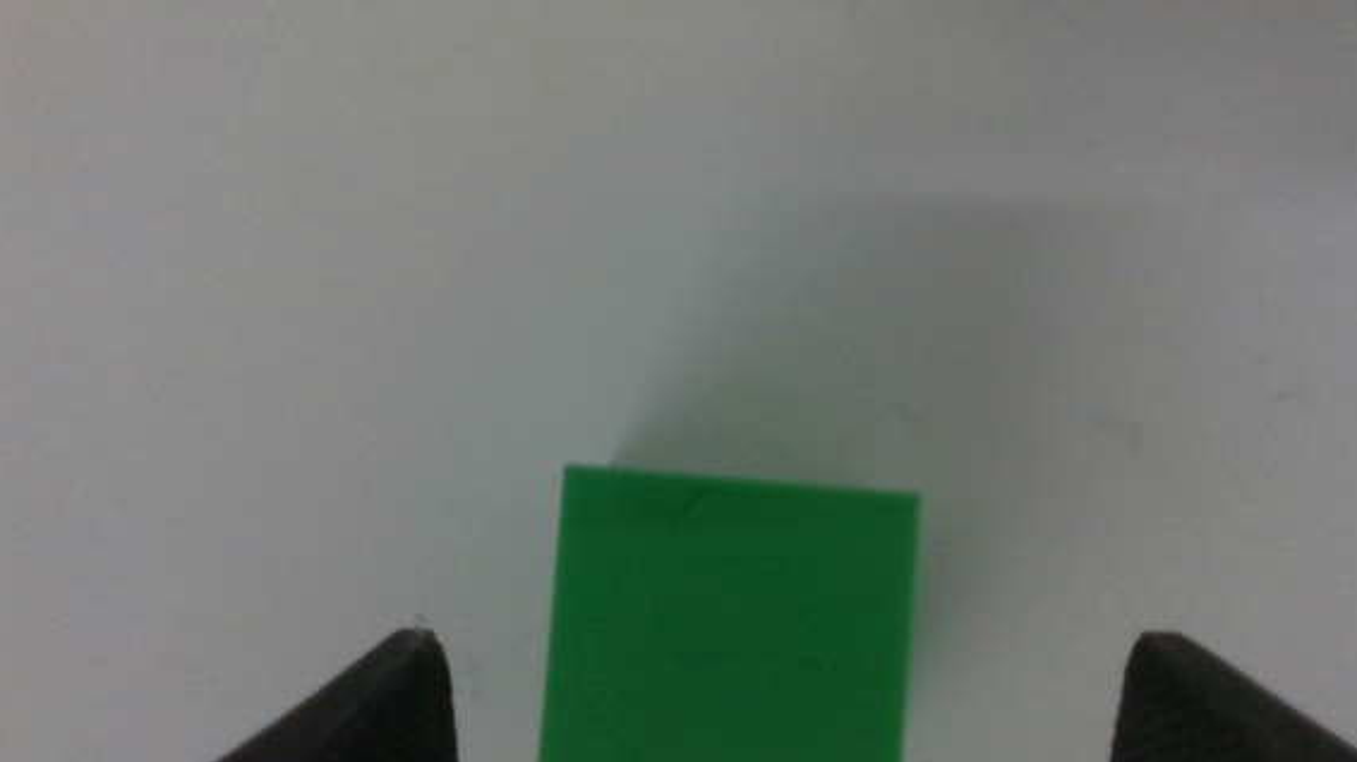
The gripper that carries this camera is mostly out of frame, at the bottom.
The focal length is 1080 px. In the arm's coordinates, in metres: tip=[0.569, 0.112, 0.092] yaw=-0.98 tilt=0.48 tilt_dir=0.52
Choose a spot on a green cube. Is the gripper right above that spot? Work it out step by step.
Green cube: at (734, 578)
Where the gripper would land: (756, 701)
Offset right in the image ~ -0.003 m
Offset up in the image ~ 0.017 m
Image right, in the arm's axes = (cos(yaw), sin(yaw)) = (cos(-0.98), sin(-0.98)) = (0.557, -0.830)
Image up, in the arm's axes = (-sin(yaw), cos(yaw)) = (0.830, 0.557)
Move = offset right * image right + offset up * image up = -0.003 * (0.557, -0.830) + 0.017 * (0.830, 0.557) = (0.012, 0.012) m
New position = tip + move = (0.569, 0.112) + (0.012, 0.012) = (0.581, 0.124) m
Length of the move = sqrt(0.012**2 + 0.012**2) = 0.017 m
Lined up (within 0.02 m)? 0.017 < 0.02, so yes
